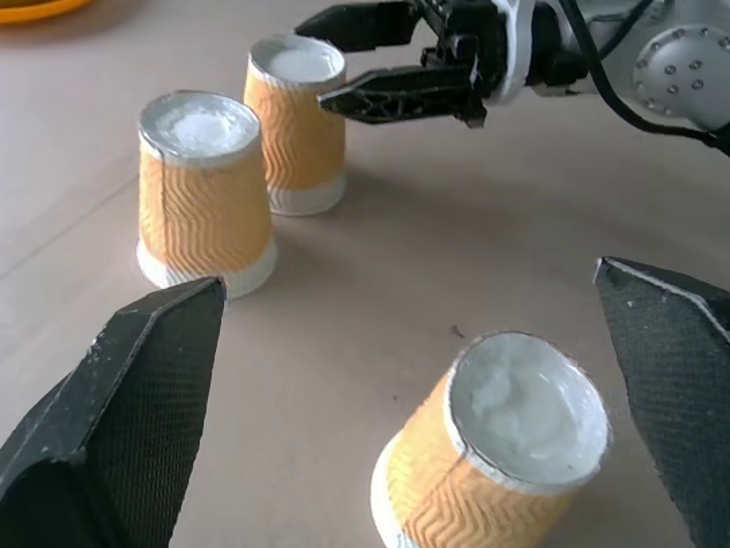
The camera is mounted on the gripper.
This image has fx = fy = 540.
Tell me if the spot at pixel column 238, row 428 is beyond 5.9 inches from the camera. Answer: Yes
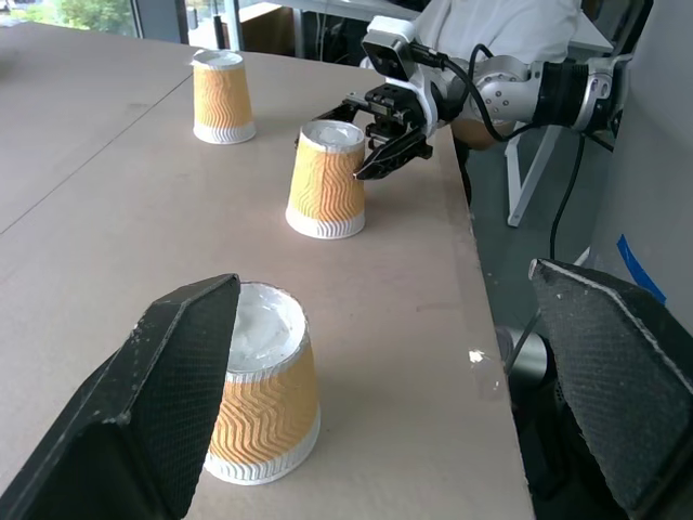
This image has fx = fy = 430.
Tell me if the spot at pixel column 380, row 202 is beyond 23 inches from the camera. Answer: No
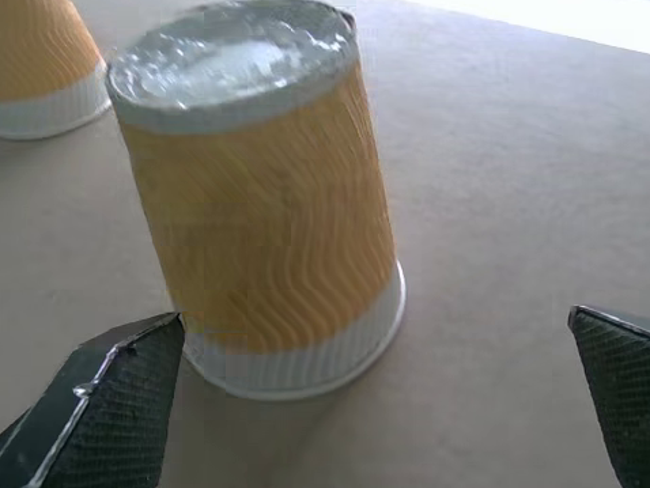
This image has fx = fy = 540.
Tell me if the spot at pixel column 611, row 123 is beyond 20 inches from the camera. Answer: No
